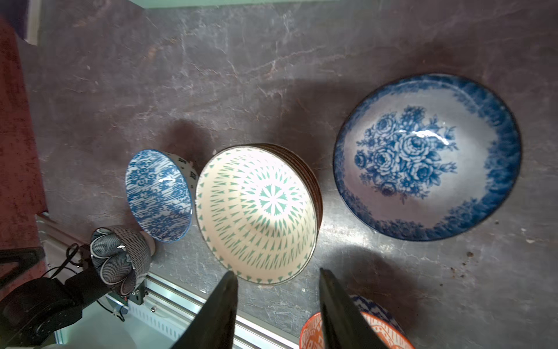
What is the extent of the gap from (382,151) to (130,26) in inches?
15.17

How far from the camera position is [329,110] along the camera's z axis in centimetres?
21.5

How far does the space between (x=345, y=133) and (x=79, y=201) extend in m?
0.567

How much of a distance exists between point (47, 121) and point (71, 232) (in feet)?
0.803

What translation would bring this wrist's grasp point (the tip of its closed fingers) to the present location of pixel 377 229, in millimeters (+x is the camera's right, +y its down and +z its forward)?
(86, -4, 71)

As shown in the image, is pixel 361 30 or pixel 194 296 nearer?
pixel 361 30

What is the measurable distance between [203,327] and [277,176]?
0.147m

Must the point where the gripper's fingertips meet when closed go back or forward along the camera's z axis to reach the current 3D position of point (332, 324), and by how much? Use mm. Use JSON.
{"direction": "back", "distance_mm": 21}

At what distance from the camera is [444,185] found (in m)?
0.174

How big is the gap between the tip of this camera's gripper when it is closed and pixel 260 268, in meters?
0.093

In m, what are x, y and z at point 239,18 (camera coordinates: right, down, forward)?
(-0.043, -0.169, 0.232)

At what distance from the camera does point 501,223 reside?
18.1cm

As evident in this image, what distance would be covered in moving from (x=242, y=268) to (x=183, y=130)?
0.209m

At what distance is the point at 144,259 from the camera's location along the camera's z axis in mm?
320

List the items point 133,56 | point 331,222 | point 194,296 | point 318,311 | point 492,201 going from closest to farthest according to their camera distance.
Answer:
point 492,201
point 331,222
point 318,311
point 133,56
point 194,296

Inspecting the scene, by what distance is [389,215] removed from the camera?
0.179 m

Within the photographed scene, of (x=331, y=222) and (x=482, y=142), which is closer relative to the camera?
(x=482, y=142)

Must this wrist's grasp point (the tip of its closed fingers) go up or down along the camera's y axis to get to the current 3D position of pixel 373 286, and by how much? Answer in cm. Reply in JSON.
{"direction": "down", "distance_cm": 7.8}

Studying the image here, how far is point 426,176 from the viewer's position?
184 millimetres

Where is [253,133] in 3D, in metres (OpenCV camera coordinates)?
(-0.028, -0.045, 0.253)

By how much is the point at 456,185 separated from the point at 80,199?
641 mm

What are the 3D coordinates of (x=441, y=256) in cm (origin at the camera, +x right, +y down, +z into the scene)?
(17.2, 8.2, 20.2)

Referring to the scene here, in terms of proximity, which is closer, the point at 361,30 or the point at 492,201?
the point at 492,201

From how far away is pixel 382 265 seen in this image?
0.225 m

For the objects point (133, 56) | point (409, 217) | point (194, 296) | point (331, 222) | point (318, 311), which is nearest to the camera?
point (409, 217)

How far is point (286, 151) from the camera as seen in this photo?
174 mm

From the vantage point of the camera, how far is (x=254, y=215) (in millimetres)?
218
